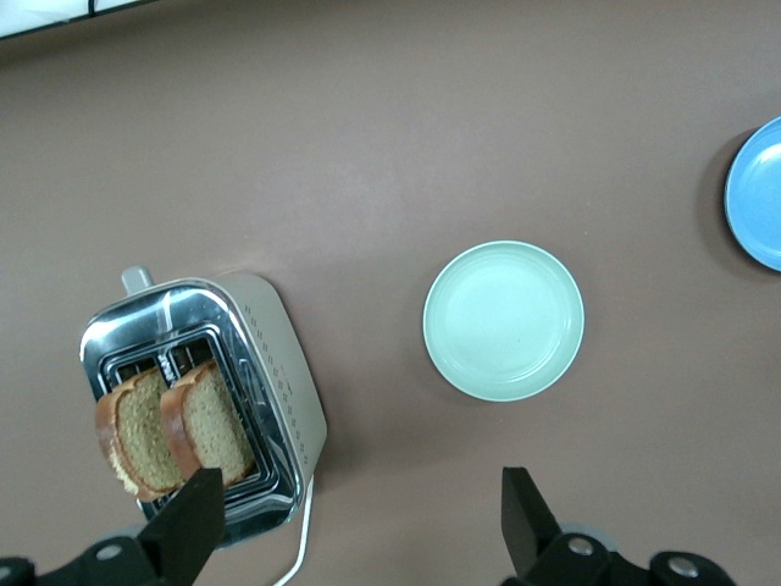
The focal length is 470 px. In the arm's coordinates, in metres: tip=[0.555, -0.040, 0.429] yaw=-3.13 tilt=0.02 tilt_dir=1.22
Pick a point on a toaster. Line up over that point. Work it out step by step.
Toaster: at (172, 326)
Where the gripper would land: (389, 309)
Offset right in the picture ≈ -0.188 m
Offset up in the picture ≈ 0.013 m, ignoring height (the point only appears below the landing spot because of the viewpoint)
Picture right, in the arm's axes = (cos(yaw), sin(yaw)) = (cos(-3.13), sin(-3.13)) = (-1.000, -0.012)
Picture up, in the arm's axes = (-sin(yaw), cos(yaw)) = (0.012, -1.000)
Move = offset right · picture right + offset up · picture up = -0.188 · (-1.000, -0.012) + 0.013 · (0.012, -1.000) = (0.188, -0.011) m
New position = tip + move = (0.555, -0.040) + (0.188, -0.011) = (0.743, -0.051) m
Length of the move = √(0.188² + (-0.011)²) = 0.188 m
Lined up to begin with (within 0.02 m)? 0.188 ≥ 0.02, so no
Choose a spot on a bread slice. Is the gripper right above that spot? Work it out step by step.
Bread slice: at (128, 426)
Where the gripper would land: (389, 309)
Offset right in the picture ≈ -0.215 m
Offset up in the picture ≈ -0.066 m
Picture right, in the arm's axes = (cos(yaw), sin(yaw)) = (cos(-3.13), sin(-3.13)) = (-1.000, -0.012)
Picture up, in the arm's axes = (-sin(yaw), cos(yaw)) = (0.012, -1.000)
Move = offset right · picture right + offset up · picture up = -0.215 · (-1.000, -0.012) + (-0.066) · (0.012, -1.000) = (0.214, 0.069) m
New position = tip + move = (0.555, -0.040) + (0.214, 0.069) = (0.769, 0.029) m
Length of the move = √(0.214² + 0.069²) = 0.225 m
Lined up (within 0.02 m)? 0.225 ≥ 0.02, so no
